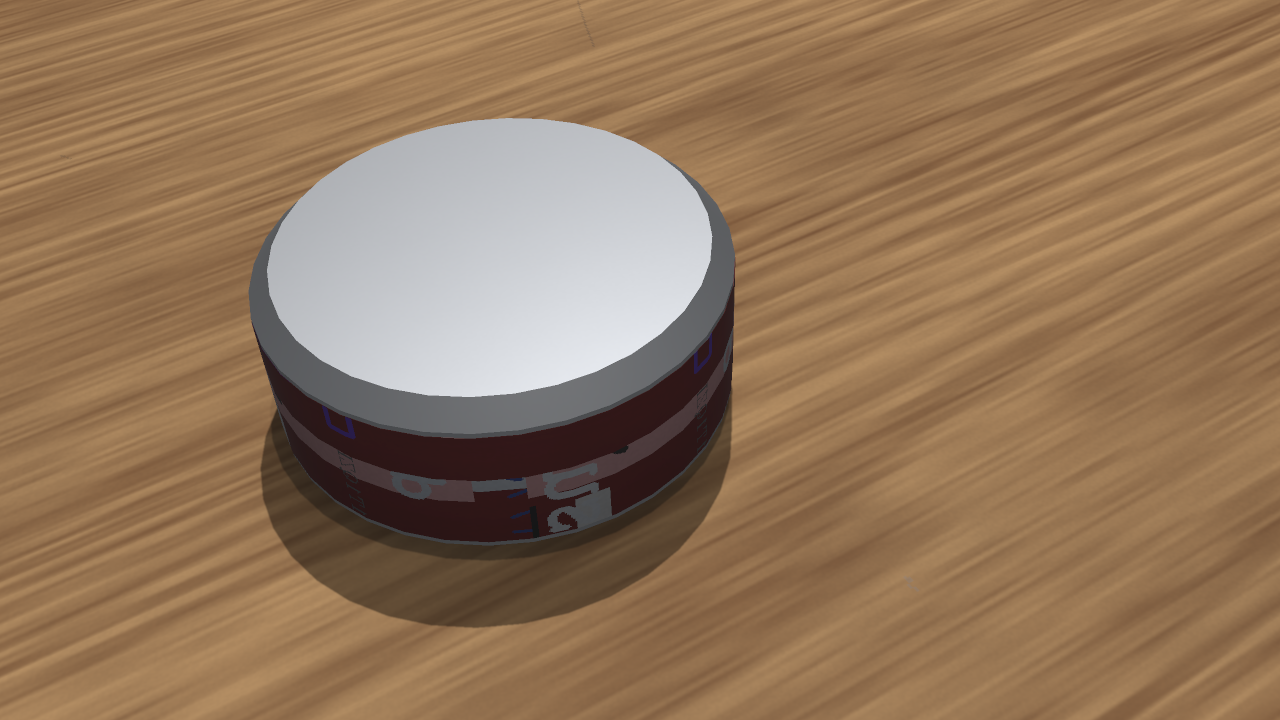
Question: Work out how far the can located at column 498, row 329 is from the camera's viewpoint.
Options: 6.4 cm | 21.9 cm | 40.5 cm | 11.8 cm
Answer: 21.9 cm

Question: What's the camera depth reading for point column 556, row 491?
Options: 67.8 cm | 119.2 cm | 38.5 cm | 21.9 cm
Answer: 21.9 cm

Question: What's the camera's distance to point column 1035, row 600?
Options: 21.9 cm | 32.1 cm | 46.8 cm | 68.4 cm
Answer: 21.9 cm

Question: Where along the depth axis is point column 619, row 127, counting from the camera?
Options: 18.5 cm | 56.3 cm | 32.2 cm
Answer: 32.2 cm

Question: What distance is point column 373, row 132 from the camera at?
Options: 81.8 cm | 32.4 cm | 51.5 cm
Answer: 32.4 cm

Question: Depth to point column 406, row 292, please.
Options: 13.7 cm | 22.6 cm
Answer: 22.6 cm

